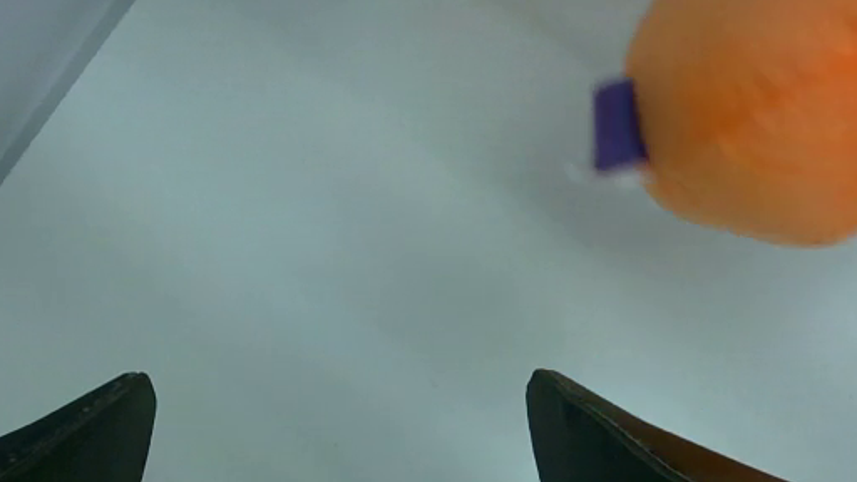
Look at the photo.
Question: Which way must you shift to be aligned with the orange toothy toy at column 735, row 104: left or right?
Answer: right

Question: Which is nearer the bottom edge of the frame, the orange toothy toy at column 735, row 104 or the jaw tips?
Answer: the jaw tips

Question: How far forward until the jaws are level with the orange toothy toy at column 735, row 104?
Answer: about 0.08 m

